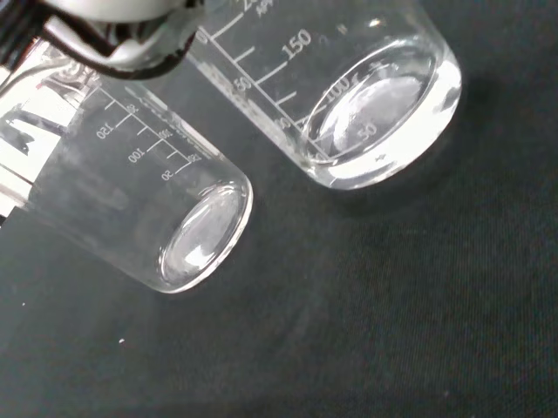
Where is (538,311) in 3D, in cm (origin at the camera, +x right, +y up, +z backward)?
(5.4, -2.1, -11.2)

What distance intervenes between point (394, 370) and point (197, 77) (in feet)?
0.991

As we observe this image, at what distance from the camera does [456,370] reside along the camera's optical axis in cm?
11.7

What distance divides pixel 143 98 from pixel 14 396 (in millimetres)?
174

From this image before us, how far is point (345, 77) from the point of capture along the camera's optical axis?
16.2cm

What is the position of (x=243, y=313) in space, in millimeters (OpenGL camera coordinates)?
(-13, -35, -180)

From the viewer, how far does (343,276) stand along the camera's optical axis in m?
0.158

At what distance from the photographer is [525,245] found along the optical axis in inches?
4.86

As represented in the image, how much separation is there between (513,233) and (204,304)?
11.5 centimetres

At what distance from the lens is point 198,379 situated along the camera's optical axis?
6.93 inches

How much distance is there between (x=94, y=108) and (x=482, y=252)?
0.436 ft

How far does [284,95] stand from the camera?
0.159 metres

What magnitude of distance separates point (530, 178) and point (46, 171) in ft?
0.504

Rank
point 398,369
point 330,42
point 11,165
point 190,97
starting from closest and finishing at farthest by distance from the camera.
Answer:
point 398,369
point 330,42
point 11,165
point 190,97

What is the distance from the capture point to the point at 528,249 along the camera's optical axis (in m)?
0.122

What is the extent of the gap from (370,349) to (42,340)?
21.6 cm

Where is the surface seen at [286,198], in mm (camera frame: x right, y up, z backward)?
(2, 4, -205)

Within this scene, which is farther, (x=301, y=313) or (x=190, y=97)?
(x=190, y=97)

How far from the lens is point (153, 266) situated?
225mm

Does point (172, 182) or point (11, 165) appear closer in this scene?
point (11, 165)

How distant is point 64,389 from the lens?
0.776 feet

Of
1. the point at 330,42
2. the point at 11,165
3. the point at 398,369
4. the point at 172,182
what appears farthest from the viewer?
the point at 172,182

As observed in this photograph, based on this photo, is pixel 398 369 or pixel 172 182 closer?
pixel 398 369
